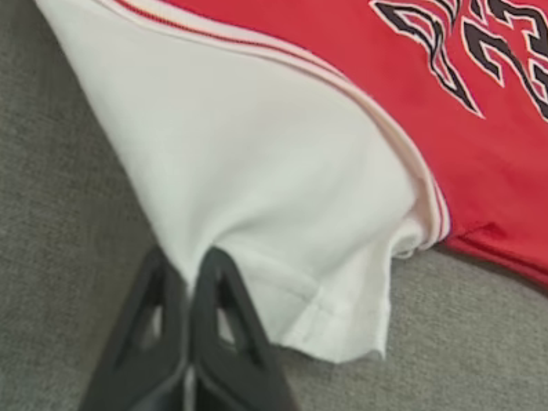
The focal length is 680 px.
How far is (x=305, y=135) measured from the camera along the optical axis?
0.589 ft

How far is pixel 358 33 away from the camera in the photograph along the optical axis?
250mm

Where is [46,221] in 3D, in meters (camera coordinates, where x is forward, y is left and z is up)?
(0.148, 0.051, -0.003)

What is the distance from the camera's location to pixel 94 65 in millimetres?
149

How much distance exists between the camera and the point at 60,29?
15.1 cm

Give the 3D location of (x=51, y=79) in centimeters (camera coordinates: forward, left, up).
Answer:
(16.4, 5.5, 3.1)

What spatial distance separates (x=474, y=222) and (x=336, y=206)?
3.17 inches

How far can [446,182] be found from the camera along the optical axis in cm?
23.8

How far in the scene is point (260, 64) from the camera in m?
0.186

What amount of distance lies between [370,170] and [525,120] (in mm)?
138

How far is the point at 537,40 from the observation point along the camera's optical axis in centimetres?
35.7

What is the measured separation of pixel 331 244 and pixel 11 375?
84 mm

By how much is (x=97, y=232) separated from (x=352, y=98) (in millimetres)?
85

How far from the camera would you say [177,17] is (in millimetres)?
182

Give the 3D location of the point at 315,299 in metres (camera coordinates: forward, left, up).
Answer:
(0.170, -0.009, -0.023)

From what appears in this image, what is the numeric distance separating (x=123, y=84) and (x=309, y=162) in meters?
0.052

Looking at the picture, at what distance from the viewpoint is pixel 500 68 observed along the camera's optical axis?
0.314m
